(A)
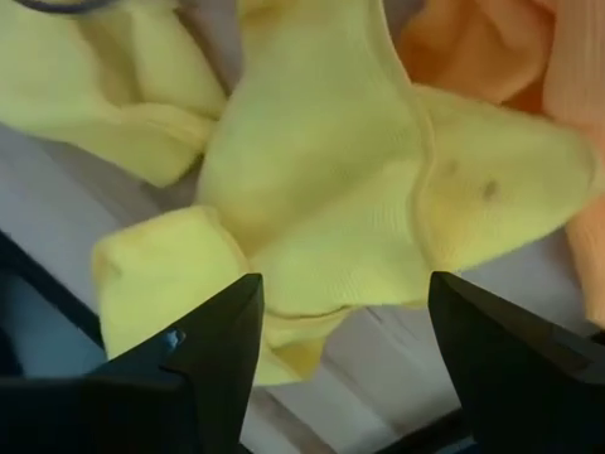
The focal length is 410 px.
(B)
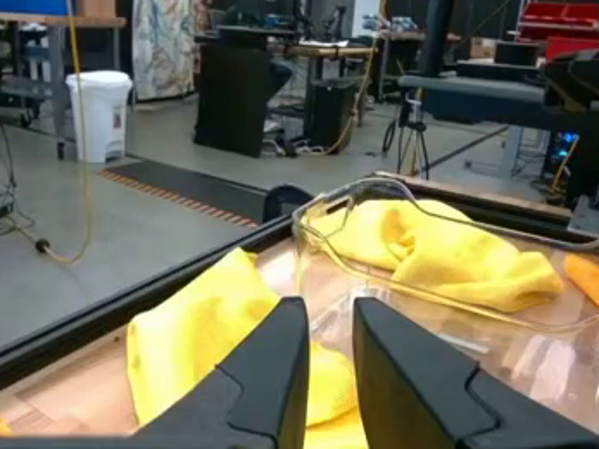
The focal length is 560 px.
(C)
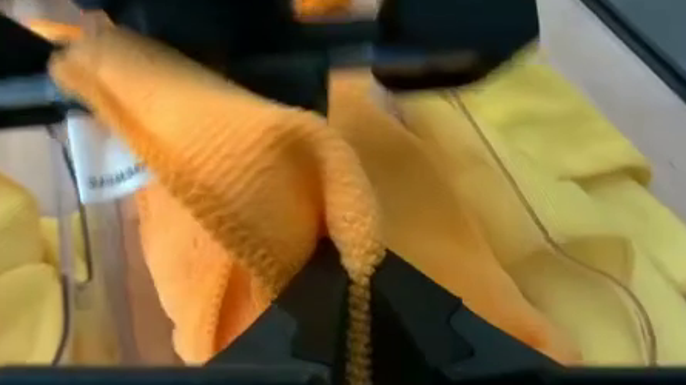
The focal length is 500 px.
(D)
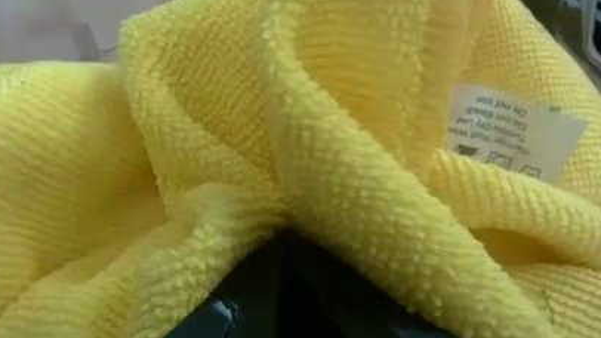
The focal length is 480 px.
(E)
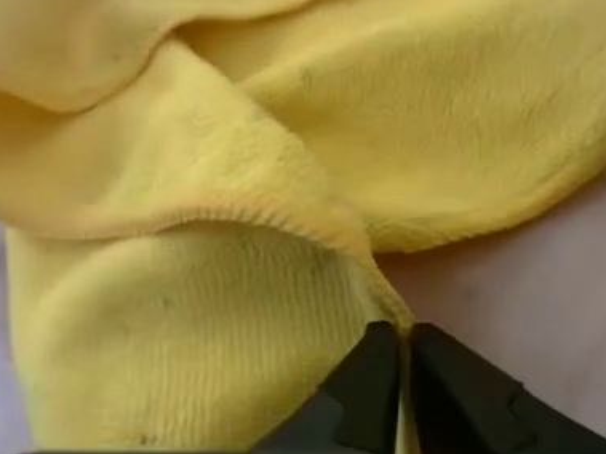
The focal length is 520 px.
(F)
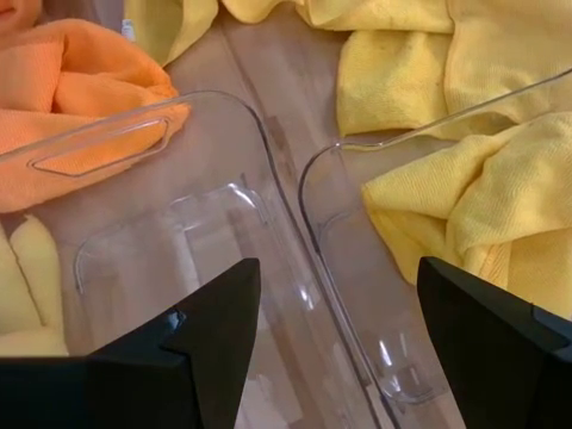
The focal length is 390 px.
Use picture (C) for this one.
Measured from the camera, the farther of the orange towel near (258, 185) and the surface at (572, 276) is the surface at (572, 276).
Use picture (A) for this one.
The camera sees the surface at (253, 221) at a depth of 174 mm.
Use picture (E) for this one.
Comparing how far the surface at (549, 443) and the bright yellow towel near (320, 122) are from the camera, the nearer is the surface at (549, 443).
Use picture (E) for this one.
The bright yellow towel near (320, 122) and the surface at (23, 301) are 84 mm apart.
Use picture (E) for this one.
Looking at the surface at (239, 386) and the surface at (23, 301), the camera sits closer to the surface at (239, 386).
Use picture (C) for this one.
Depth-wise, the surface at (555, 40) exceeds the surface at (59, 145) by 53 mm.
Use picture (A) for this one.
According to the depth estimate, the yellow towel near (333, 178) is 153 mm from the camera.
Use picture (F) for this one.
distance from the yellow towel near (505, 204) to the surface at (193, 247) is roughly 215 mm
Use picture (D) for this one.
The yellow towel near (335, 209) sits 85 mm from the camera.
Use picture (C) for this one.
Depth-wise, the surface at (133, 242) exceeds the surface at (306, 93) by 153 mm.
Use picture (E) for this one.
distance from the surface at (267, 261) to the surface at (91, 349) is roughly 44 mm
